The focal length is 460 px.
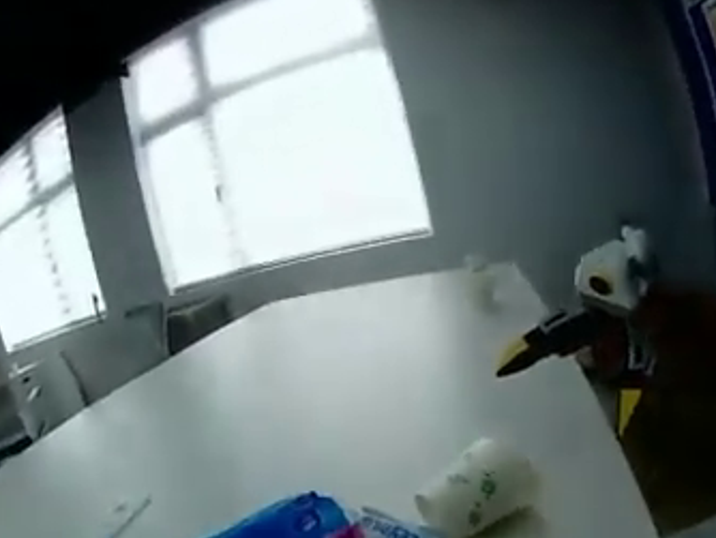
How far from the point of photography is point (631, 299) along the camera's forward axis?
1.243 ft

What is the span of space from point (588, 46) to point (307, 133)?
1.61 meters

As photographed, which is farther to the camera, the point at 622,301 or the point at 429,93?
the point at 429,93

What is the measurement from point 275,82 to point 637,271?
8.253 ft

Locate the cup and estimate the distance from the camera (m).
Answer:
(474, 487), 0.310 m

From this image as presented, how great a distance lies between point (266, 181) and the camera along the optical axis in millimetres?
2629

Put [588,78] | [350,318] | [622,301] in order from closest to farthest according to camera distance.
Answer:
1. [622,301]
2. [350,318]
3. [588,78]

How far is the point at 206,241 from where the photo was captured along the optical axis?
9.182 feet

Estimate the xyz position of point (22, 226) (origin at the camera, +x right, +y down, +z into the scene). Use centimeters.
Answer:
(-287.9, -57.6, 318.4)

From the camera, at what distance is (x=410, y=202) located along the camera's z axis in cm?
245.4

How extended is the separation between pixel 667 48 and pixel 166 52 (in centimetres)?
295.7

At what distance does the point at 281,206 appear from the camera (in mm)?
2636

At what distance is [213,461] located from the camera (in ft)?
1.88

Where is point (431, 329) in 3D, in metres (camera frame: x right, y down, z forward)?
(0.166, 0.133, 1.009)

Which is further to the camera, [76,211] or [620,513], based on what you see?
[76,211]

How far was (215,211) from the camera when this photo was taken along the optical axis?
2.75 m

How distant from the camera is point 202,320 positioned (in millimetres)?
2478

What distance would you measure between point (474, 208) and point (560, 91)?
2.637ft
